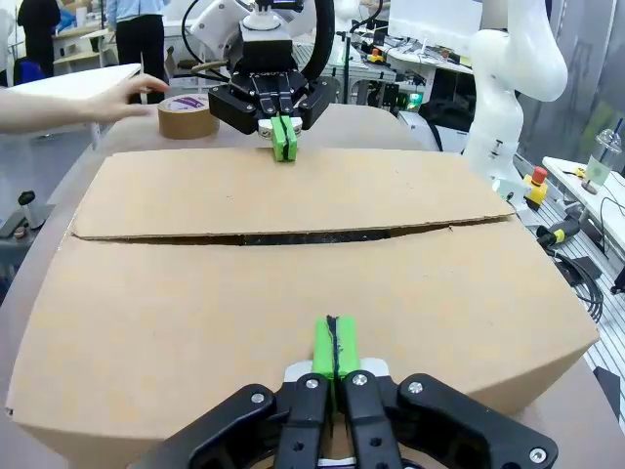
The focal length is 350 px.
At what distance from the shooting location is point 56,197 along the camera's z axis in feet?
5.950

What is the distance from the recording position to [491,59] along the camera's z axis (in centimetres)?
58.1

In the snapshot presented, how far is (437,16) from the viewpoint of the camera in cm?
173.2

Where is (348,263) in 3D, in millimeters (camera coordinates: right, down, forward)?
(23, 15, 210)

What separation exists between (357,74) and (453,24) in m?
0.681

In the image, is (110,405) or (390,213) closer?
(110,405)

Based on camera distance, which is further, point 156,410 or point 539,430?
point 539,430

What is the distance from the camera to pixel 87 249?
193mm

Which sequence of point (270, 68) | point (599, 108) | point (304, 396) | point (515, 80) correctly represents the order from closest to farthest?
point (304, 396) → point (270, 68) → point (515, 80) → point (599, 108)

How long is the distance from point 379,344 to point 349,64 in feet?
6.586

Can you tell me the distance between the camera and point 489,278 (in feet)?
0.668

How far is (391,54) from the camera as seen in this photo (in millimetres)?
1946

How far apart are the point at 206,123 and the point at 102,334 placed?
1.586 feet

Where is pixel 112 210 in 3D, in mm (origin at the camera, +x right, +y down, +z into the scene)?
(-139, -19, 222)

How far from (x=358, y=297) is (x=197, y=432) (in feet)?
0.396

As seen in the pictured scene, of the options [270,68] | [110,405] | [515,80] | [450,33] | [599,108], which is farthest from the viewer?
[599,108]

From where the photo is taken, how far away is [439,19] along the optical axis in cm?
173.8

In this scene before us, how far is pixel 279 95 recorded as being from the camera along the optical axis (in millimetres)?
315

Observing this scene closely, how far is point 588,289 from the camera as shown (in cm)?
56.3

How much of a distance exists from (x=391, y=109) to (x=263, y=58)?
1.935 meters

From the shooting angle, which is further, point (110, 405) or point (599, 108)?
point (599, 108)

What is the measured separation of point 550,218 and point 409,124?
1.282 m

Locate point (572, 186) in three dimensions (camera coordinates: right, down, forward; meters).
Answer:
(0.743, -0.147, 0.797)
